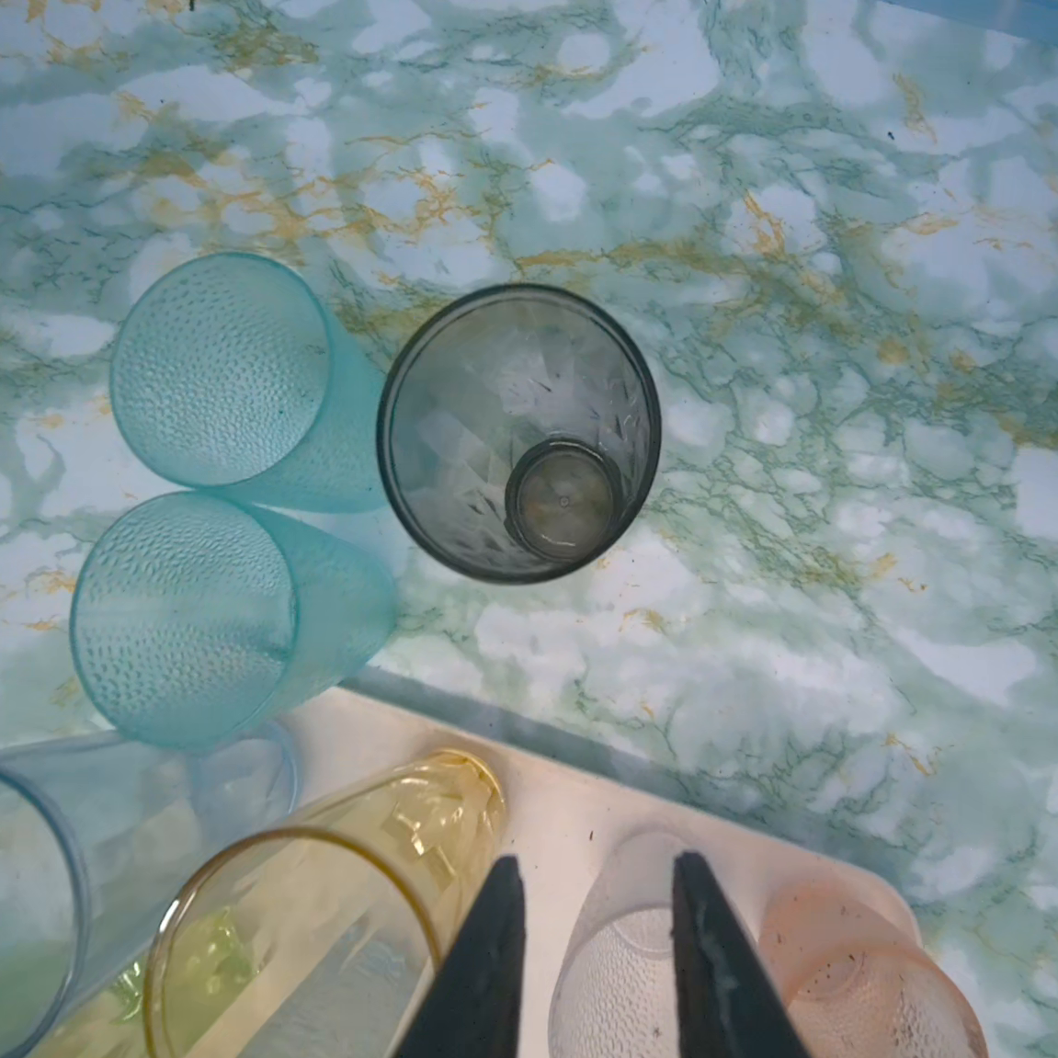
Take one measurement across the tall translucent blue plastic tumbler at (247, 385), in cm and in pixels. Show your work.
Actual span ≈ 8.2 cm
Opposite edges: (247, 254), (247, 503)
Apparent span = 503 - 254 = 249 px
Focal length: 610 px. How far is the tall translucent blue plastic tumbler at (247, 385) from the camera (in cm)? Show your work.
Distance from the camera = focal length × actual span / apparent span = 610 × 8.2 / 249 = 20.1 cm
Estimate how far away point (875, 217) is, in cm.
32.2
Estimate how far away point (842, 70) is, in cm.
33.0
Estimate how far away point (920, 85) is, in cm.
32.7
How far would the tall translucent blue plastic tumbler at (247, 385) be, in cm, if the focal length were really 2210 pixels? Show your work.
Distance from the camera = focal length × actual span / apparent span = 2210 × 8.2 / 249 = 72.8 cm
